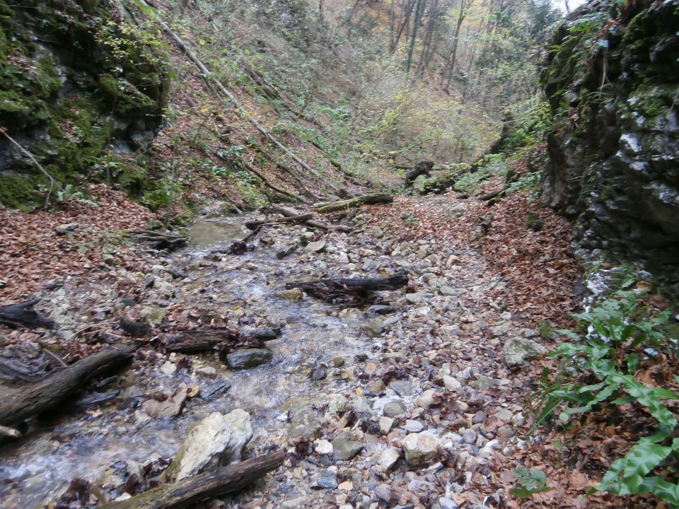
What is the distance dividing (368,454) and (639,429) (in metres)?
2.15

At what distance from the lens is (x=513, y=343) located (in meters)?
4.66

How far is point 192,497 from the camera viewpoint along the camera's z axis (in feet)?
9.53

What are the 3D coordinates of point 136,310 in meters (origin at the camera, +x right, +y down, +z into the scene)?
(-3.10, 0.86, 5.95)

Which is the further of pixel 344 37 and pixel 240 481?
pixel 344 37

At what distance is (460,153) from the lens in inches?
932

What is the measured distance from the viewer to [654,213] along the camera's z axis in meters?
4.16

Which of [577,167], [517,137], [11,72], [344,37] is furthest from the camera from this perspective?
[344,37]

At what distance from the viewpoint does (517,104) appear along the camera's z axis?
62.1 feet

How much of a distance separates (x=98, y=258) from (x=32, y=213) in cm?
160

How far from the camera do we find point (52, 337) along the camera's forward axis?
4.98 m

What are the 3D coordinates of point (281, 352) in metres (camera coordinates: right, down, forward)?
(-0.81, 1.38, 5.48)

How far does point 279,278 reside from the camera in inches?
316

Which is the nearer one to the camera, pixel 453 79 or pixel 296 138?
pixel 296 138

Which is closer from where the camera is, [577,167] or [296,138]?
[577,167]

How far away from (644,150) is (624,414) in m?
2.92

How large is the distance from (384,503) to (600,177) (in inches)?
190

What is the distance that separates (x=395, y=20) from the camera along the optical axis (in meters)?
37.8

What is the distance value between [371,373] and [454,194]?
9952 millimetres

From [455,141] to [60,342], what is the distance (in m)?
23.0

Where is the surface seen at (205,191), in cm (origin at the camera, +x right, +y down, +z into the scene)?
(-442, -209, 1283)

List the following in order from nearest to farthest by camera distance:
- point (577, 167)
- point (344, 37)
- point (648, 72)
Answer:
point (648, 72) < point (577, 167) < point (344, 37)

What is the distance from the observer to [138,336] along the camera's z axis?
5316mm
